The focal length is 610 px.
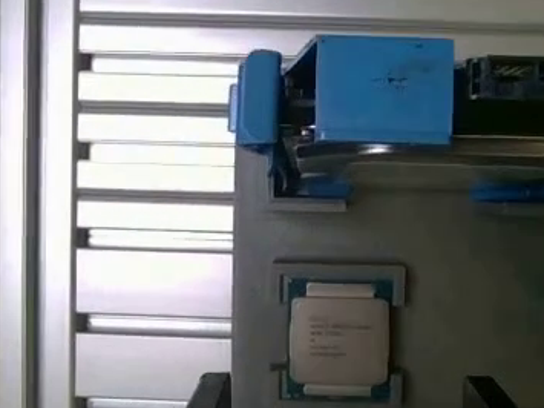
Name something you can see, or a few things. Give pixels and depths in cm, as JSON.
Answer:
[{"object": "cpu", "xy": [337, 338], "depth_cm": 25.5}]

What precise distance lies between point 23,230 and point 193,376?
0.339 ft

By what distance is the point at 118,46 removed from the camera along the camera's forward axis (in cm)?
27.8

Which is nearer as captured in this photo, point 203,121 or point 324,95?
point 324,95

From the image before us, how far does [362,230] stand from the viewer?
26.6cm

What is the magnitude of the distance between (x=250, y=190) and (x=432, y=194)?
8.0cm

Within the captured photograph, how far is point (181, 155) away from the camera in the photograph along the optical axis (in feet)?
0.912

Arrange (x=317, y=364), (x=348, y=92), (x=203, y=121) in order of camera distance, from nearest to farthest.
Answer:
(x=348, y=92), (x=317, y=364), (x=203, y=121)

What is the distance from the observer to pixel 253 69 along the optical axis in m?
0.108

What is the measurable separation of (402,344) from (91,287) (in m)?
0.145

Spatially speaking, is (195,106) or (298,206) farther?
(195,106)

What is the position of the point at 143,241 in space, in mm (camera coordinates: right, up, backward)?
(-59, -18, -281)

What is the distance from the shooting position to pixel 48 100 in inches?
11.09

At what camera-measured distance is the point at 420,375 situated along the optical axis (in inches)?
10.47

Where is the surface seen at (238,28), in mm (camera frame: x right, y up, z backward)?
(-15, 79, -274)

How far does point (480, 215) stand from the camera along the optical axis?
0.262 metres

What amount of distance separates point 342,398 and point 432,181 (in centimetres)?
10.2

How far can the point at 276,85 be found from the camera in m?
0.109
